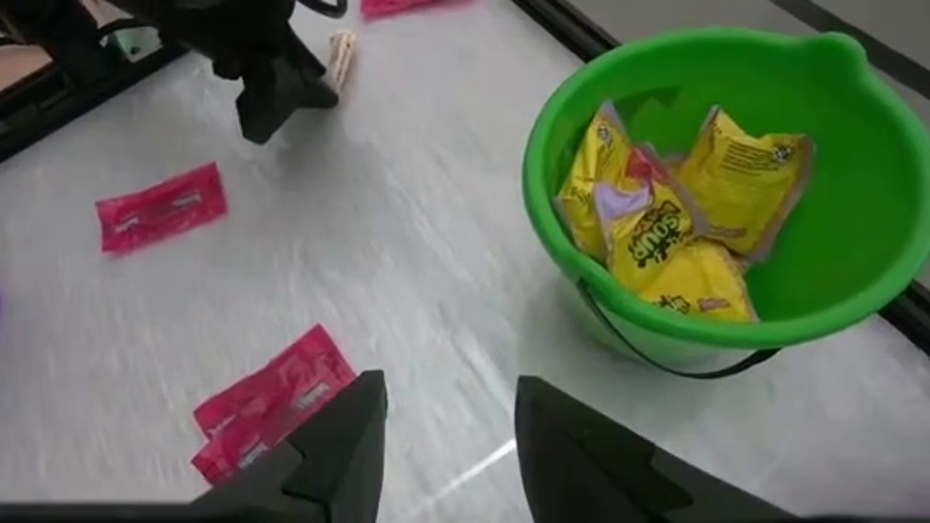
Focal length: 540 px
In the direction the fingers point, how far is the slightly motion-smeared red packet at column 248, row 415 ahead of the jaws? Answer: 22.0 cm.
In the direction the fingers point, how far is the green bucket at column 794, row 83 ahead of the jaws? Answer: 18.9 cm.
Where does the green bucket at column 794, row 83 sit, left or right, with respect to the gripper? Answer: Right.
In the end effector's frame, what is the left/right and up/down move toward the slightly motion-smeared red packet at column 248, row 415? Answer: 11.7 cm left and 14.7 cm down.
